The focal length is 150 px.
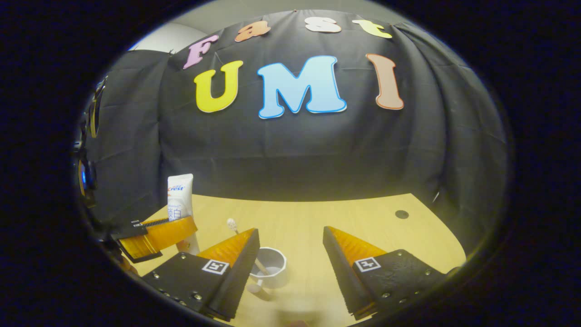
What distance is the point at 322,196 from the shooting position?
0.589m

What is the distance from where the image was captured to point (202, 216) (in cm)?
43.4

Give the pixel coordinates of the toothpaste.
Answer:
[179, 200]

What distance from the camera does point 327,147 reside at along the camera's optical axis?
0.516m

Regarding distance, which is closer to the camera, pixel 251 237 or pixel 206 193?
pixel 251 237

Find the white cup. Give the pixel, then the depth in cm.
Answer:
(271, 268), 25.2 cm

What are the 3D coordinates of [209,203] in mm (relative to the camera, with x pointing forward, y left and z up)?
(543, 322, -117)

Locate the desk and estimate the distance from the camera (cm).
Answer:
(363, 218), 39.4 cm

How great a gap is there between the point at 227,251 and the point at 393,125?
62.0cm

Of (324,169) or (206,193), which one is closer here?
(324,169)

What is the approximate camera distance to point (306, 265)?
0.255 meters

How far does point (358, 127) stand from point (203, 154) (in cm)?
73.8

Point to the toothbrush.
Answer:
(232,224)

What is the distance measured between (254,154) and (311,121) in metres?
0.276

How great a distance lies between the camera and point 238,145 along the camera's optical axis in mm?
617

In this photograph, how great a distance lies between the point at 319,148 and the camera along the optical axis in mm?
525

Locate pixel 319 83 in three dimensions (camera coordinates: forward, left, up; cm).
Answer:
(43.7, -11.5, 38.8)

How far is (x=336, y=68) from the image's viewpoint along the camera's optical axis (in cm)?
39.0

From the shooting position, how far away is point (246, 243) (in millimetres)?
112

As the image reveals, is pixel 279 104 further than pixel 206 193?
No

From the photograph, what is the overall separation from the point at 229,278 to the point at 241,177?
2.082 ft
